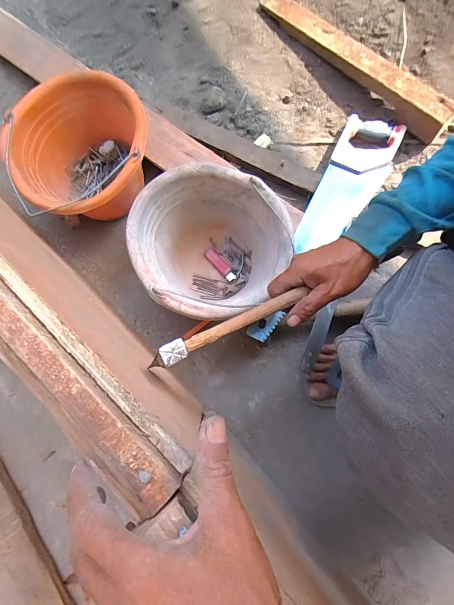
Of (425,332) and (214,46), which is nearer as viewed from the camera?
(425,332)

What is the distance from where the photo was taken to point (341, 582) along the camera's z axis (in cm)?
56.9

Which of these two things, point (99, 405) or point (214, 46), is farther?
point (214, 46)

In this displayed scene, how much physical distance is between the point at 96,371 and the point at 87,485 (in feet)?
0.246

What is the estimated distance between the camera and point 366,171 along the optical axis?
0.679m

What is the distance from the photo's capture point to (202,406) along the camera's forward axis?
62.8 cm

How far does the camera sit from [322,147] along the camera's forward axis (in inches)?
28.63

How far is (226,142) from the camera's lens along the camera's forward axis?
0.694 meters

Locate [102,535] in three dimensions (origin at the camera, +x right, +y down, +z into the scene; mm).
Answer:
(-66, 123, 176)

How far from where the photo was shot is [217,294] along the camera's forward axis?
671 mm

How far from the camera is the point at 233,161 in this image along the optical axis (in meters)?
0.710

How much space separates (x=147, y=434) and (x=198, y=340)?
0.128 m

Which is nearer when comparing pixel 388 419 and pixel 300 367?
pixel 388 419

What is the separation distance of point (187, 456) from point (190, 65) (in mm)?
843

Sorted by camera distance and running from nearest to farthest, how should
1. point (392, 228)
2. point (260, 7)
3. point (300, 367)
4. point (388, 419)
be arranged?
point (388, 419)
point (392, 228)
point (300, 367)
point (260, 7)

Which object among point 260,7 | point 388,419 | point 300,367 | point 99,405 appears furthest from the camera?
point 260,7

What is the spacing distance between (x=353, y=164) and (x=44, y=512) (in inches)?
35.03

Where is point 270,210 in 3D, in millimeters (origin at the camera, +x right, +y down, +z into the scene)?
(69, -146, 531)

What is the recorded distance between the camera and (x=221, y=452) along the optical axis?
0.666ft

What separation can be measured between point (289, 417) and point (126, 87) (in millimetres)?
668

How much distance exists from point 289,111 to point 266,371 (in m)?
0.570

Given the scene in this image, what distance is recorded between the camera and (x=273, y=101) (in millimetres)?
744

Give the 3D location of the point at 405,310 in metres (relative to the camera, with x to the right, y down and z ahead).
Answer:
(0.160, 0.007, 0.300)
